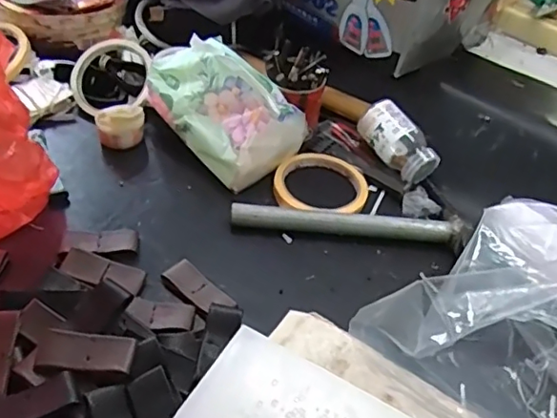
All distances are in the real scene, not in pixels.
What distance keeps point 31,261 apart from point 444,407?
33.1cm

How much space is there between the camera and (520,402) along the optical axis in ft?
1.380

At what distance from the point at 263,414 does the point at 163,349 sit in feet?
0.305

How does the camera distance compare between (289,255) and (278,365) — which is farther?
(289,255)

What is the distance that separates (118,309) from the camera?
0.394m

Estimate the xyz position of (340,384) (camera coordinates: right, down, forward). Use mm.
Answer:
(40, 113, 361)

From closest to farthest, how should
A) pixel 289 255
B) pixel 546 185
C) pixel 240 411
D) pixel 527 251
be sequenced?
pixel 240 411, pixel 527 251, pixel 289 255, pixel 546 185

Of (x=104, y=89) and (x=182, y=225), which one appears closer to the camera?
(x=182, y=225)

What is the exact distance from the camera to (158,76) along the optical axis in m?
0.565

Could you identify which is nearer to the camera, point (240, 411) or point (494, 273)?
point (240, 411)

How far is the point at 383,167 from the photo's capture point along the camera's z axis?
0.613 m

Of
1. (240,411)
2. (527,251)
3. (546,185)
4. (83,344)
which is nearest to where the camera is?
(240,411)

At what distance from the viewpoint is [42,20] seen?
2.077 feet

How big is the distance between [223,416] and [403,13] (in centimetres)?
42.7

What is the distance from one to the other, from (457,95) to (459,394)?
12.92 inches

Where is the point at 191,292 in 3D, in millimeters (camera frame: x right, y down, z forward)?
(-70, 67, 450)

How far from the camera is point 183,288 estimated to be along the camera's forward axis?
0.452 meters

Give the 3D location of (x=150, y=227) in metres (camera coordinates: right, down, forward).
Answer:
(-0.115, 0.017, 0.503)

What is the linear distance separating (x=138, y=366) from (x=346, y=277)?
0.657 feet

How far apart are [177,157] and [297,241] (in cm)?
16.1

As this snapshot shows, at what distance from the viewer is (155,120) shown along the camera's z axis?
2.035 feet

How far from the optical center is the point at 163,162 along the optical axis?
1.875ft

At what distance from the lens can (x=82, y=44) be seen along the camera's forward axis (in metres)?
0.666
